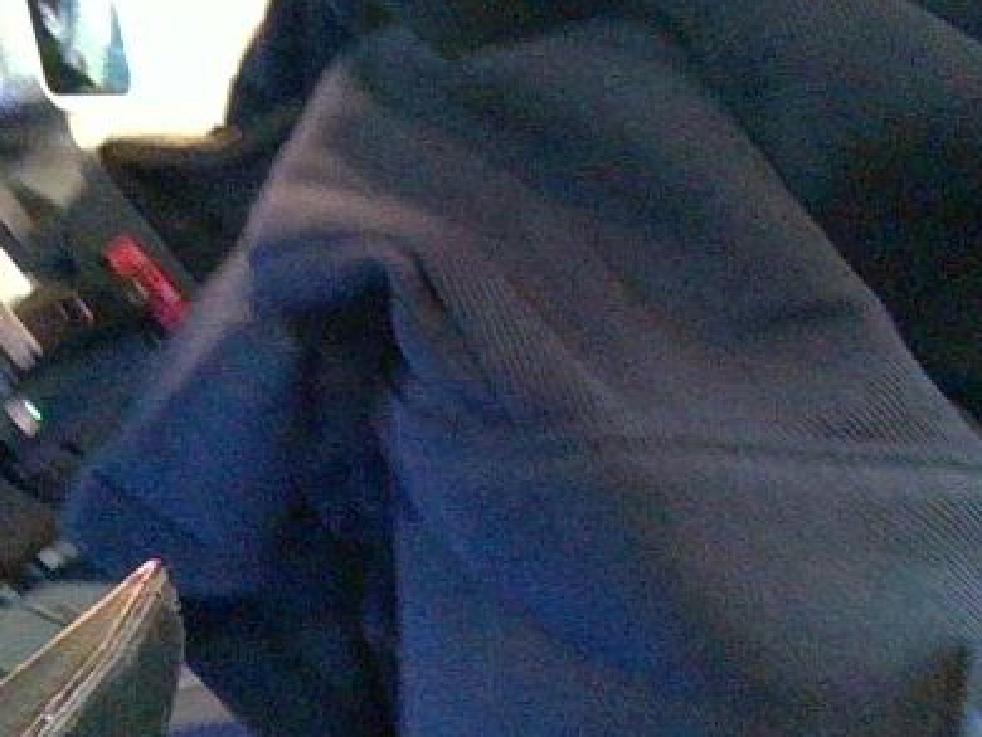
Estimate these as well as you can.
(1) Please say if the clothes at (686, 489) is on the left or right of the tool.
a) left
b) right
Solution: b) right
